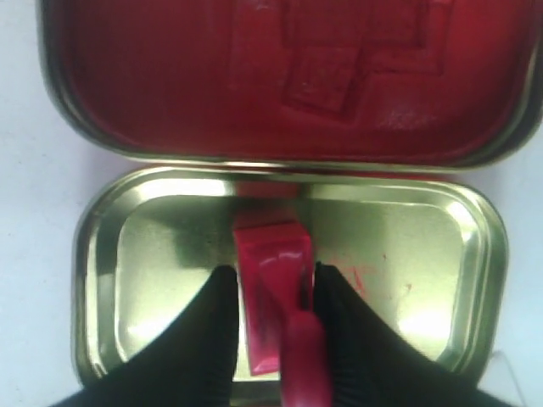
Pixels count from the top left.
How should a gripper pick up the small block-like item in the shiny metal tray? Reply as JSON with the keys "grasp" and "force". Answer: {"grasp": "close on its two long sides, keeping clear of the tray walls", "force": "gentle"}
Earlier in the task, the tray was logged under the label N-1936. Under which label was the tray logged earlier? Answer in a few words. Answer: N-1936
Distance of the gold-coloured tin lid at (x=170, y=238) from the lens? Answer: 131 millimeters.
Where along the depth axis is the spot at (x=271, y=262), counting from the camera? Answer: 115 millimeters.
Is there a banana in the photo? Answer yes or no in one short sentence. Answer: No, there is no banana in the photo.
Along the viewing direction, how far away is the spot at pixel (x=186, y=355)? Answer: 73 millimeters.
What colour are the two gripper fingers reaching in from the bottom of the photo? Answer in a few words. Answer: Black.
